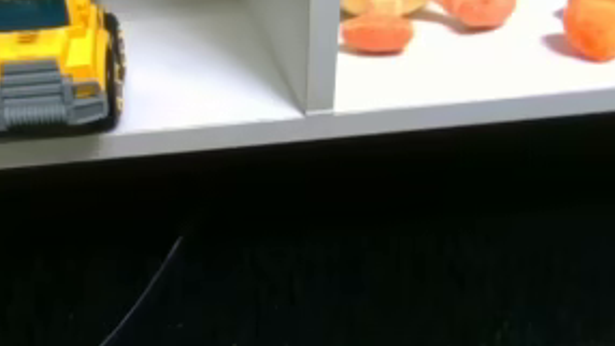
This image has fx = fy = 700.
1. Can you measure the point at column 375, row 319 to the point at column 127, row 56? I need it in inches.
approx. 7.0 inches
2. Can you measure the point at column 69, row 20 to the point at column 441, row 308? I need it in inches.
approx. 8.6 inches
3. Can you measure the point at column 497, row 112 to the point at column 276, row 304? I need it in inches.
approx. 5.2 inches
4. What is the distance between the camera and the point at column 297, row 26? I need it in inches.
approx. 12.2 inches
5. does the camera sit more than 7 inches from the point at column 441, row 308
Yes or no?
yes
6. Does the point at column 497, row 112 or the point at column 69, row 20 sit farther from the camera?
the point at column 497, row 112
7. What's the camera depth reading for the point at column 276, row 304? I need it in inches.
approx. 13.5 inches
